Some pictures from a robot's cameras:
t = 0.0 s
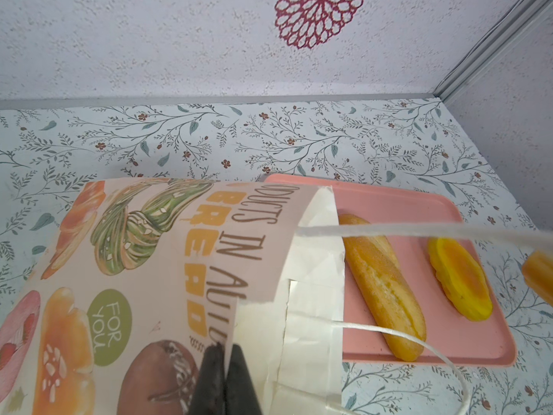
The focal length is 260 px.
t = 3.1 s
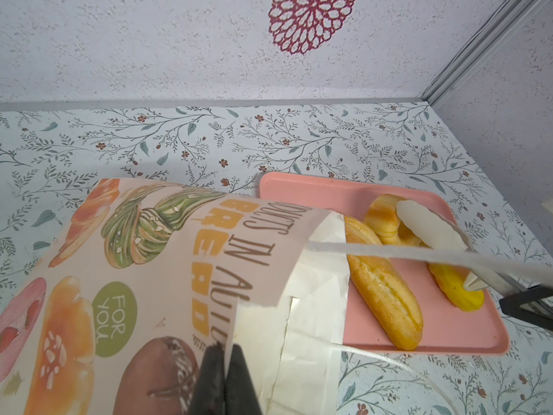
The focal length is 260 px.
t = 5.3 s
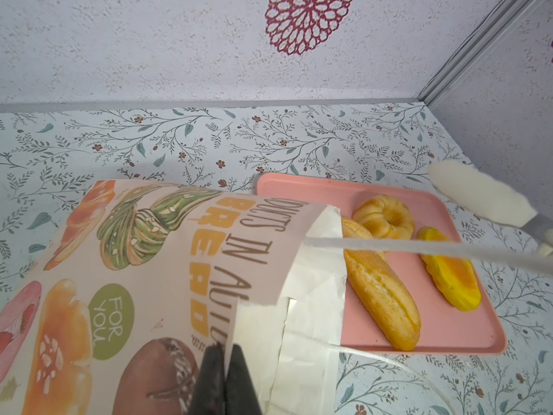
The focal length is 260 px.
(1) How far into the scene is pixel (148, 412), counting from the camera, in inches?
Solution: 3.8
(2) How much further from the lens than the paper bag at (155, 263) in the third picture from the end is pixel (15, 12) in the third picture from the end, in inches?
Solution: 6.9
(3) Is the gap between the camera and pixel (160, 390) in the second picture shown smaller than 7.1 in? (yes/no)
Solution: yes
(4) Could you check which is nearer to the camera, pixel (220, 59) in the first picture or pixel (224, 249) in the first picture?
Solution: pixel (224, 249) in the first picture
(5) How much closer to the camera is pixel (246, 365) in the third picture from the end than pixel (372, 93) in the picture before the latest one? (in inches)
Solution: 26.5
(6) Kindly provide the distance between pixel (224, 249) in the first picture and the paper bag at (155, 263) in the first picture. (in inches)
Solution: 1.6
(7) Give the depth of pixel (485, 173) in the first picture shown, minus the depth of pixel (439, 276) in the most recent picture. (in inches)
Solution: 8.3
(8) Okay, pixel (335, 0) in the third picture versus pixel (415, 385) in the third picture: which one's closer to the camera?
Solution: pixel (415, 385) in the third picture
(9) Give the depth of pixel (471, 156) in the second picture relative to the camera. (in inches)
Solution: 31.1
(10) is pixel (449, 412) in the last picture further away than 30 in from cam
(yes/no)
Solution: no
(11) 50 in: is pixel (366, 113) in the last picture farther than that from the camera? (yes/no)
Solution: no
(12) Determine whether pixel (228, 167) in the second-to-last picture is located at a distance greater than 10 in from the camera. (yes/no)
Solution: yes
